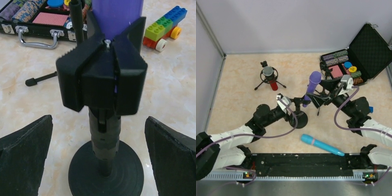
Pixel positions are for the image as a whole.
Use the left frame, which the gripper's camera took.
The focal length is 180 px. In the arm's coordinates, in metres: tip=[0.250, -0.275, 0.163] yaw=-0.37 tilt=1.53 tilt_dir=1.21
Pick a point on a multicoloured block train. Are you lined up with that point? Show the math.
Multicoloured block train: at (164, 26)
Going straight down, the gripper lands at: (96, 120)
Gap right in the picture: about 0.144 m
Gap up in the picture: about 0.290 m
Picture right, in the arm's axes = (cos(yaw), sin(yaw)) = (cos(-0.37), sin(-0.37)) = (0.932, -0.362)
Picture up, in the arm's axes = (-sin(yaw), cos(yaw)) = (0.362, 0.932)
Move = gap right * picture right + gap up * picture up = 0.144 * (0.932, -0.362) + 0.290 * (0.362, 0.932) = (0.239, 0.218) m
Target = tip + move = (0.250, -0.275) + (0.239, 0.218) = (0.489, -0.057) m
Length of the move = sqrt(0.239^2 + 0.218^2) = 0.323 m
Lined up (within 0.02 m)? 0.323 >= 0.02, so no
